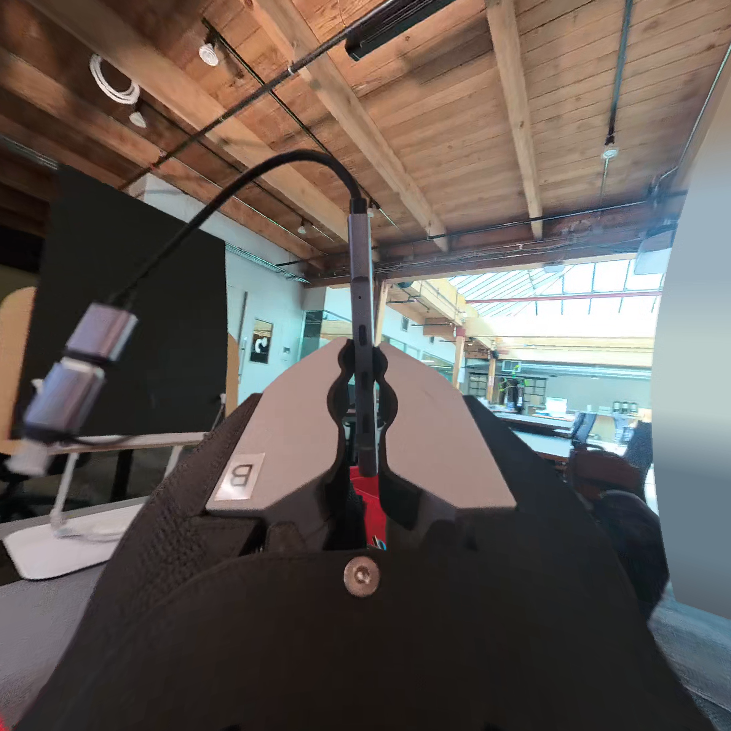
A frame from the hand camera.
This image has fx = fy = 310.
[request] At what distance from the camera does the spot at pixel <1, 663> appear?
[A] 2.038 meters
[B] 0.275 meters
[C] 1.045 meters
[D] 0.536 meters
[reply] B
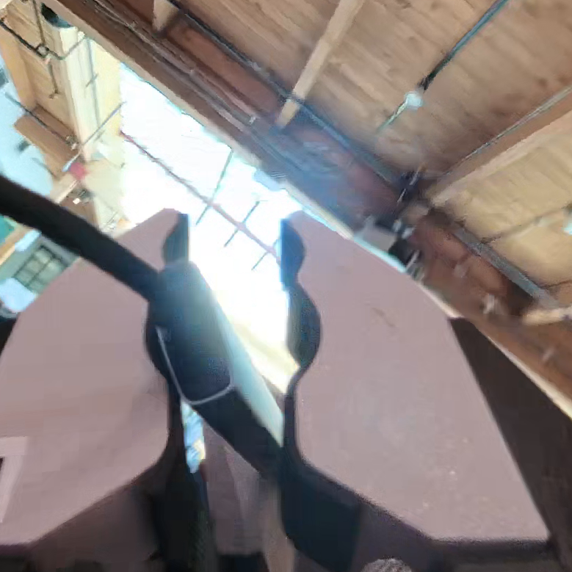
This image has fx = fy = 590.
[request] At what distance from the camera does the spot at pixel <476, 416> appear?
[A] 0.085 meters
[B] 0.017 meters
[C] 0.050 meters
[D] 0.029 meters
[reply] A
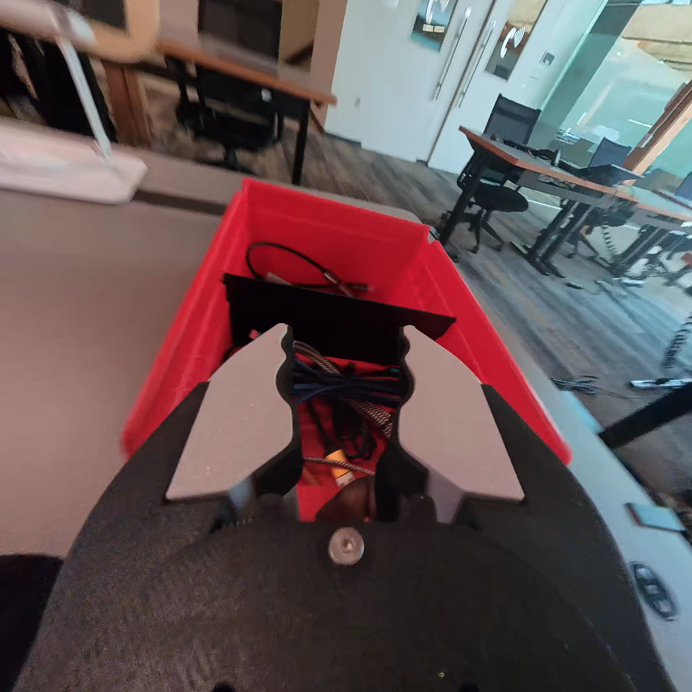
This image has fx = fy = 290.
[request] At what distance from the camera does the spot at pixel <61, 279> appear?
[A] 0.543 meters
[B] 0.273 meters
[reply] B
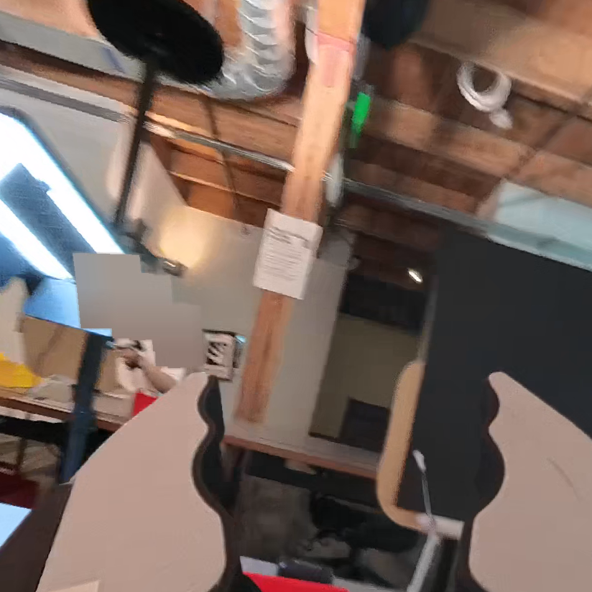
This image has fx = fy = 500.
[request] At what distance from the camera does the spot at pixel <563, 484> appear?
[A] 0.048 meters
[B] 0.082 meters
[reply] B
